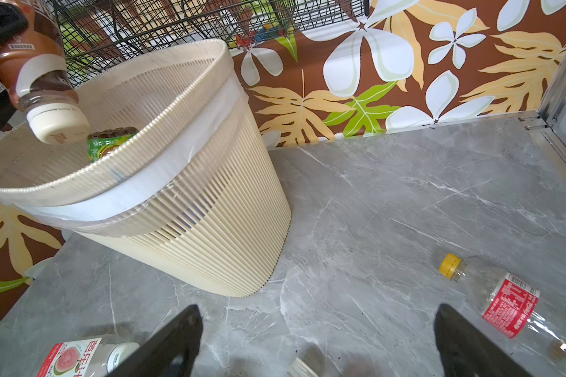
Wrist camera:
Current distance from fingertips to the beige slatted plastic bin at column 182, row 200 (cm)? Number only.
18.2
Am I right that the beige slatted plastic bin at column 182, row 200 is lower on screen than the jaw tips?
no
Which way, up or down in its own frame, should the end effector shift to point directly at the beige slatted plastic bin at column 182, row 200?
down
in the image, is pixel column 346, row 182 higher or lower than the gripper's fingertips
higher
